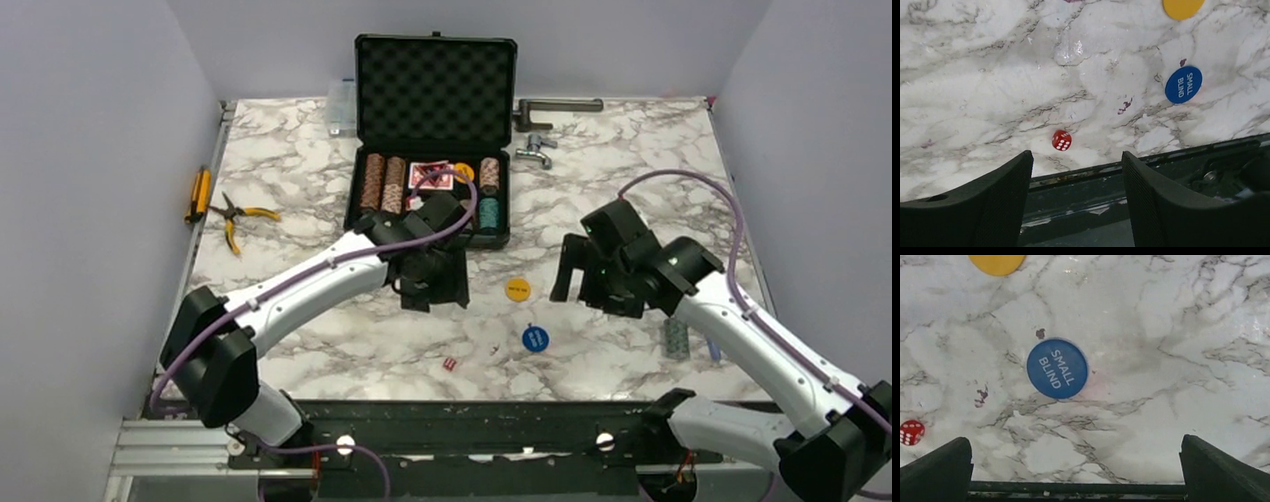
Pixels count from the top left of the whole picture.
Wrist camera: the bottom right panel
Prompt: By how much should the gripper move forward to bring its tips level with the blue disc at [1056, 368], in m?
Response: 0.117

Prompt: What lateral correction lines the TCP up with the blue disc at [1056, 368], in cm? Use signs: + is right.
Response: -2.0

